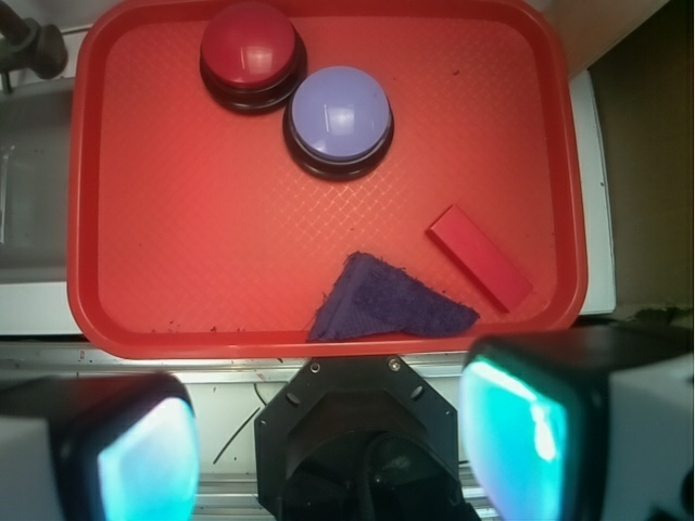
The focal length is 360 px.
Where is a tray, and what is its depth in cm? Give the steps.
Location: (194, 271)
Edges: (71, 179), (579, 179)
Span in pixels = 579 - 71 = 508 px
True span ≈ 41.4 cm
Depth = focal length * true span / span in pixels = 360 * 41.4 / 508 = 29.3 cm
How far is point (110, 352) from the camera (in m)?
0.275
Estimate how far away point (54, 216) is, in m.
0.302
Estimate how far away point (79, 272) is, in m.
0.277
